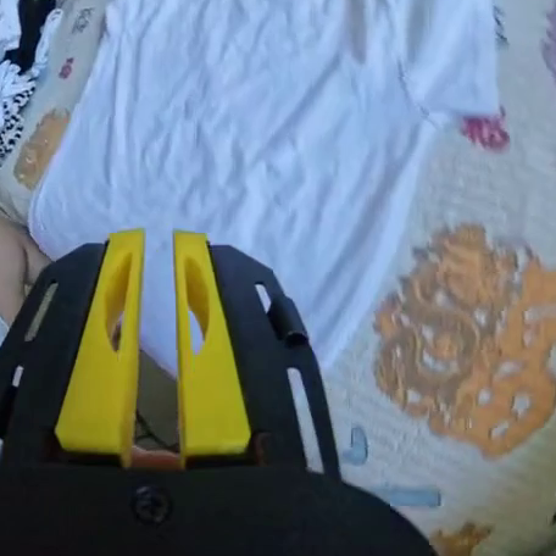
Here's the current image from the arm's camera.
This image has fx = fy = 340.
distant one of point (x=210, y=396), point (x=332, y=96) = point (x=332, y=96)
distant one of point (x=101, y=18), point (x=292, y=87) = point (x=101, y=18)
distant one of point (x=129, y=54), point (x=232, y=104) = point (x=129, y=54)
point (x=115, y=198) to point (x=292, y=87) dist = 26.7 centimetres
